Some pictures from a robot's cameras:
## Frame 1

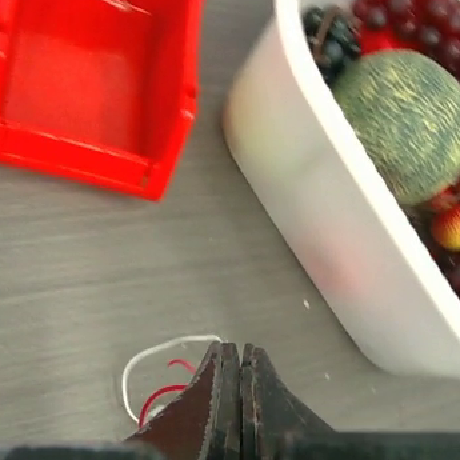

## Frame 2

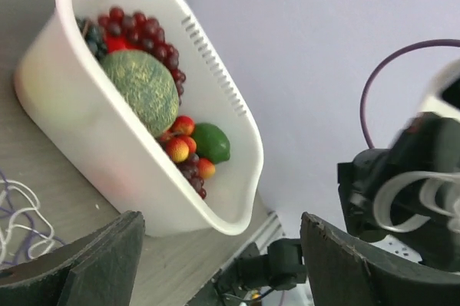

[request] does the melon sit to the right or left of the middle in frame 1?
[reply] Right.
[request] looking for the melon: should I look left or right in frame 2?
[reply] Left.
